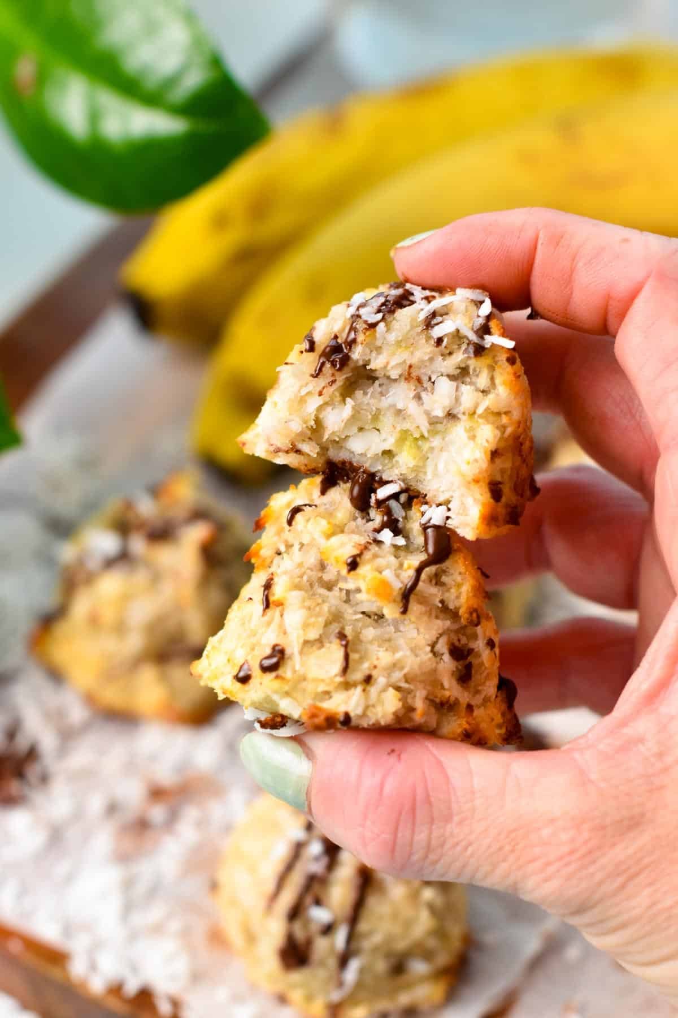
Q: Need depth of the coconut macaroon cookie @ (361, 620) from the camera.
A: 24.7 centimetres.
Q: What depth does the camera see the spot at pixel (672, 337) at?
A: 24.3 centimetres.
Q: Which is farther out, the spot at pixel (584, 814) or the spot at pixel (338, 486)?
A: The spot at pixel (338, 486).
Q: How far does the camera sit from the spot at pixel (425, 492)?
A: 25.3 centimetres.
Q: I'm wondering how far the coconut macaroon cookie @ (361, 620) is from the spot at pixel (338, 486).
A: 2.5 centimetres.
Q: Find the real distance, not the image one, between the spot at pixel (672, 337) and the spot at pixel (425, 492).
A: 4.8 centimetres.
